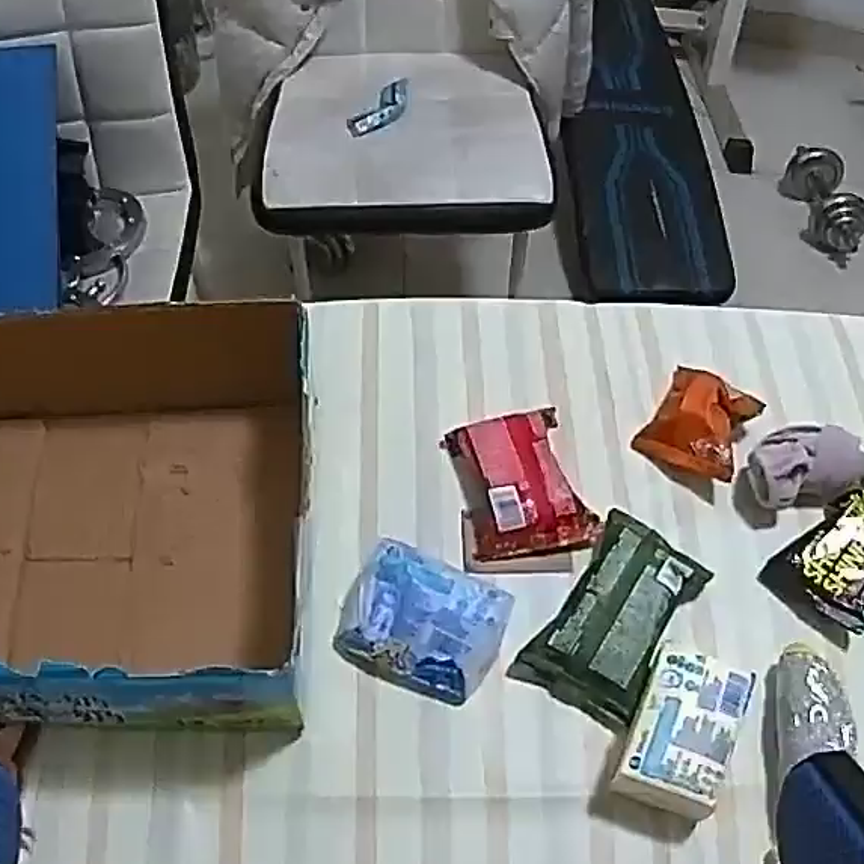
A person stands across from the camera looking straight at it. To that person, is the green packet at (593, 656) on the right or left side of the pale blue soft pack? left
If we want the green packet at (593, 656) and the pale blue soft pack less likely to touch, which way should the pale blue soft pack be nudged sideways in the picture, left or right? left
